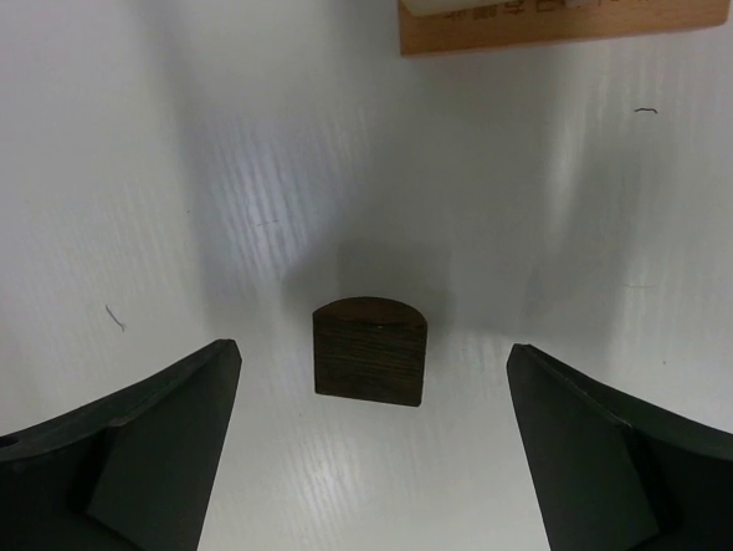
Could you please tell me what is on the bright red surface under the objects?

The surface is actually whitish, not red.

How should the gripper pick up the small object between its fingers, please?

Close gently on its left and right sides.

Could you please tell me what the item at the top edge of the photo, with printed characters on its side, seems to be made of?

It looks like wood.

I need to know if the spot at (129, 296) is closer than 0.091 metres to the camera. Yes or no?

No

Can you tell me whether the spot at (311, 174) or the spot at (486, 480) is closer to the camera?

spot at (311, 174)

